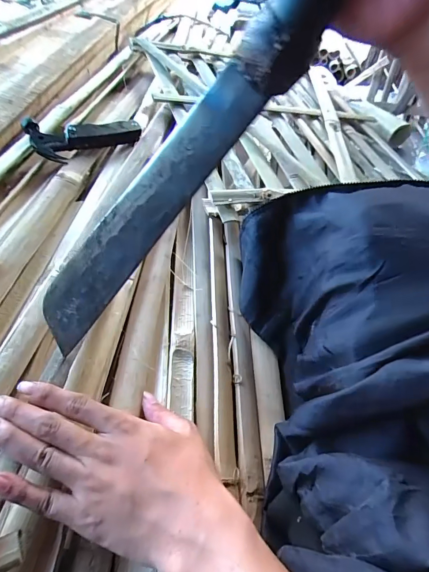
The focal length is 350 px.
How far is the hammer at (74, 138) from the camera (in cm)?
48.2
